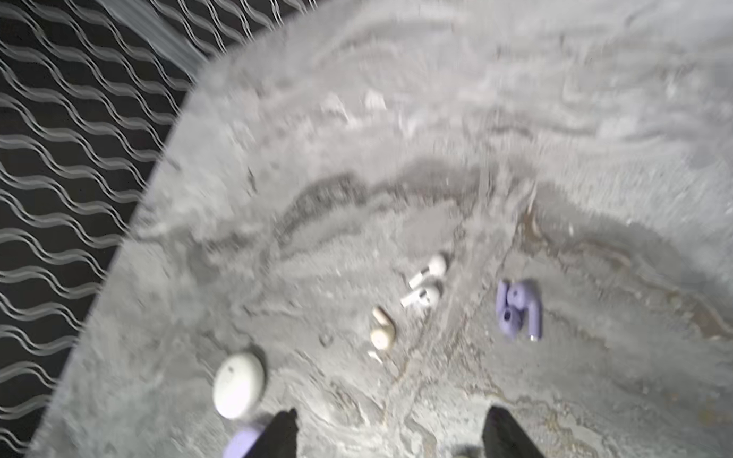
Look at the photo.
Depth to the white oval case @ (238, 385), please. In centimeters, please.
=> I'd estimate 30.6 centimeters.
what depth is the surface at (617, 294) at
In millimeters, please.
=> Depth: 193 millimeters.
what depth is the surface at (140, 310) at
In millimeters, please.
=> The camera is 487 millimeters from the surface at (140, 310).
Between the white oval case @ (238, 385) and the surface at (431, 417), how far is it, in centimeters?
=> The distance is about 16.7 centimeters.
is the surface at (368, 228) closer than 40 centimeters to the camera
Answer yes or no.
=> yes
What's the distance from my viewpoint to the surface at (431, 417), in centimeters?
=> The surface at (431, 417) sits about 22.7 centimeters away.
